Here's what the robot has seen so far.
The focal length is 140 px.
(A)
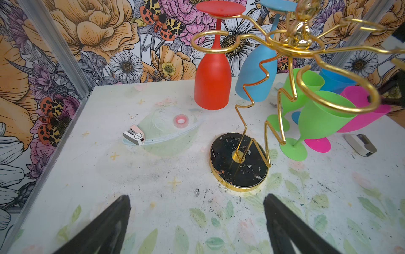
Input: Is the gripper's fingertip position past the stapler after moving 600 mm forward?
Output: Yes.
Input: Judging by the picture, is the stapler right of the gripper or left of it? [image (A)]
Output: Left.
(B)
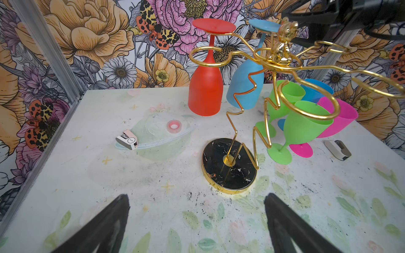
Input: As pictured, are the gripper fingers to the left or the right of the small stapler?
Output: Right.
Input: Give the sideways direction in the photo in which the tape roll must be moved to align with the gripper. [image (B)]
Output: Right.
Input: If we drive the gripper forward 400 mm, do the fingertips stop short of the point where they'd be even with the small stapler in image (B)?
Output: No.
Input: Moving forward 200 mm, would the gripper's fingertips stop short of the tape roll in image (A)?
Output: Yes.
